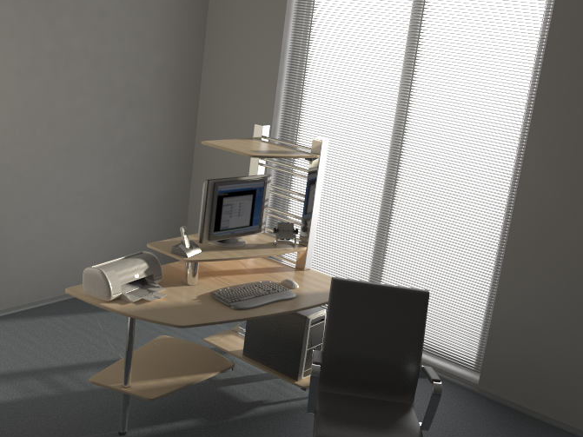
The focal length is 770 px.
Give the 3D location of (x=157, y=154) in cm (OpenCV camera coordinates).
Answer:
(-107, -52, 617)

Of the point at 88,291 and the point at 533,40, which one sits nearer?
the point at 88,291

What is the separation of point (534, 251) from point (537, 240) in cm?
7

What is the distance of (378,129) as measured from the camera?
5.44 m

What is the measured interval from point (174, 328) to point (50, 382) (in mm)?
1135

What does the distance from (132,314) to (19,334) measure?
5.42ft

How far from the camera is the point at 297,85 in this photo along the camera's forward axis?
5.95 m

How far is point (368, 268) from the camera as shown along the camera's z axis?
5.66 meters

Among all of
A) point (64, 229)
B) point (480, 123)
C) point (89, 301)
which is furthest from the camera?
point (64, 229)

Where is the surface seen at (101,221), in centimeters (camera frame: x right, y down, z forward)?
(-145, 2, 589)

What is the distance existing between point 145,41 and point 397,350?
10.7 feet

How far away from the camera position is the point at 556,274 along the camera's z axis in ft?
15.5

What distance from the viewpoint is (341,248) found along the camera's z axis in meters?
5.77

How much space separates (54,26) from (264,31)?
1.58 m

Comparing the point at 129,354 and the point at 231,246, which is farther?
the point at 231,246

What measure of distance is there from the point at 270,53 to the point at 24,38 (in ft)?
5.93

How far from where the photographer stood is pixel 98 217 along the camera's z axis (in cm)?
586

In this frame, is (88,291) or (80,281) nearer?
(88,291)

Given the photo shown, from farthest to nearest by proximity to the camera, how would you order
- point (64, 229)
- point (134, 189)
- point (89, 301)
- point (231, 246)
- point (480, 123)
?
1. point (134, 189)
2. point (64, 229)
3. point (480, 123)
4. point (231, 246)
5. point (89, 301)

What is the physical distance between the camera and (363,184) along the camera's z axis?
5.58 meters

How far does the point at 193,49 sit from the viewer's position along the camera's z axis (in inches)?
243

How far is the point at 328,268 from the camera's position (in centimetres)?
587

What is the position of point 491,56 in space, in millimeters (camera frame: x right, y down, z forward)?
(1302, -1053, 4993)
